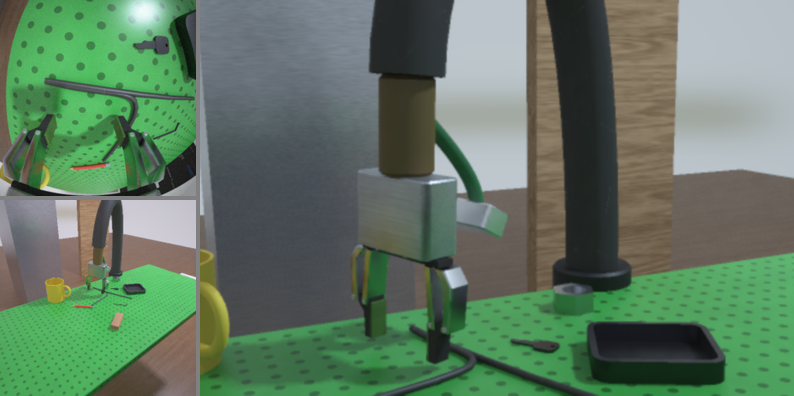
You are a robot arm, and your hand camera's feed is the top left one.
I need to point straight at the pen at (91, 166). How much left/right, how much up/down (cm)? 1.2 right and 13.7 down
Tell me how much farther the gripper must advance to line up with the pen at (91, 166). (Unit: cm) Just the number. 0.6
